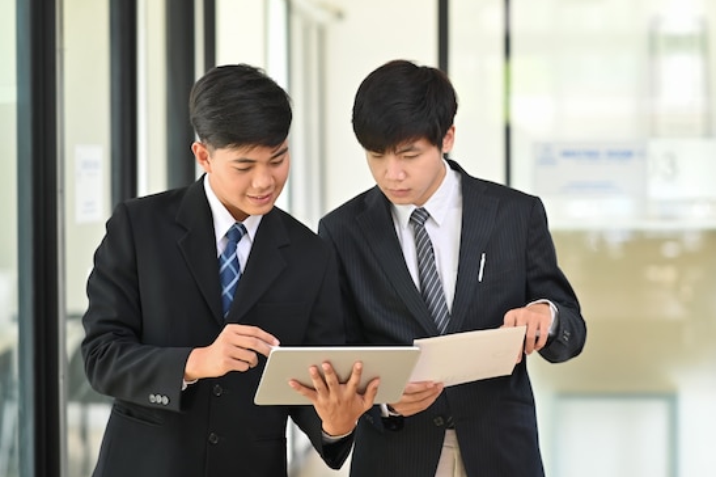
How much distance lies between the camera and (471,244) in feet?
8.39

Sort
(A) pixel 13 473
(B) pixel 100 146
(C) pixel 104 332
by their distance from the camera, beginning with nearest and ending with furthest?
(C) pixel 104 332, (A) pixel 13 473, (B) pixel 100 146

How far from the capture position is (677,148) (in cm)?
468

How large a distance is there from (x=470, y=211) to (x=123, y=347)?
842mm

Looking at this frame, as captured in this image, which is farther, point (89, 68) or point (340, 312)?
point (89, 68)

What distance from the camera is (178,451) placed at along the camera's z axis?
2155mm

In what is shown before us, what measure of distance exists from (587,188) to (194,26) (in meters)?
1.74

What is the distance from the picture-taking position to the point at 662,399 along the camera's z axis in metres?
4.71

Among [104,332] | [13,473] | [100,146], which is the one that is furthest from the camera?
[100,146]

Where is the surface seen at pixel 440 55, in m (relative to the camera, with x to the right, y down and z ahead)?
(0.33, -0.72, 4.75)

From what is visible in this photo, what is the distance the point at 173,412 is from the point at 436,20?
292cm

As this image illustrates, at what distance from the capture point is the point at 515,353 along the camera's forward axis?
239 cm

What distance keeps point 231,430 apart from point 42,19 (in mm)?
1875

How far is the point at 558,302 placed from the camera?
8.50 ft

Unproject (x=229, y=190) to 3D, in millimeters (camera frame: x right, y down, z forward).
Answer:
(-236, -88, 2217)

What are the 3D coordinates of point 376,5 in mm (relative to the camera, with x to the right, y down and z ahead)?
(73, -927, 4796)

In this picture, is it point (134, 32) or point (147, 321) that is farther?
point (134, 32)

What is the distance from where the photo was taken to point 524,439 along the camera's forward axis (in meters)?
2.59

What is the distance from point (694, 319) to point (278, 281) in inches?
113

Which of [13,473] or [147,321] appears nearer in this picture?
[147,321]

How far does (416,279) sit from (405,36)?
2.38 meters

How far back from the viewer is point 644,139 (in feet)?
15.4

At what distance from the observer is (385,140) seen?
2.51m
